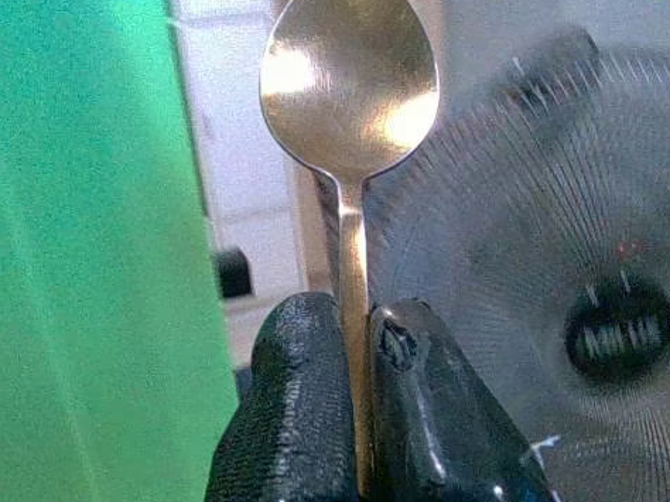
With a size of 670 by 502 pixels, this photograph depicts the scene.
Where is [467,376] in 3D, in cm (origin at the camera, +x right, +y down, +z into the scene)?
(1.6, 1.6, 7.2)

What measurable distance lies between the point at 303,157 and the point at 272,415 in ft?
0.221

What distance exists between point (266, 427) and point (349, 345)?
27mm

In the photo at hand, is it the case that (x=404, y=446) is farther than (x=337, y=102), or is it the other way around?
(x=337, y=102)

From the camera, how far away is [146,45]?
0.231 meters

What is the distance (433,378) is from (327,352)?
14 mm

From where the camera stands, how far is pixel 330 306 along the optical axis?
9.1cm

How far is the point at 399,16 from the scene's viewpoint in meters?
0.126

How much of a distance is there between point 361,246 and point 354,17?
5.0 cm

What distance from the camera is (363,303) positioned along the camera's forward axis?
0.318 feet

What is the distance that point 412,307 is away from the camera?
91mm

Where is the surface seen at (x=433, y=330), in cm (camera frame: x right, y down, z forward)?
(1.4, 1.1, 8.1)

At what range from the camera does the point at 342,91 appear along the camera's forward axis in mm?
122

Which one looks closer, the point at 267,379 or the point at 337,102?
the point at 267,379

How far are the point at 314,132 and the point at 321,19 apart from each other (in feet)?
0.083

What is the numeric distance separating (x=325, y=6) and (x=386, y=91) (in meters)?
0.023

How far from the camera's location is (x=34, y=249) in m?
0.238

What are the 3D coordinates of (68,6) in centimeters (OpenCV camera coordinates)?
(-10.2, -9.3, 21.7)

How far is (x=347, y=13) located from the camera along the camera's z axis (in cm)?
12.5

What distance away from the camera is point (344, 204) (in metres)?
0.118
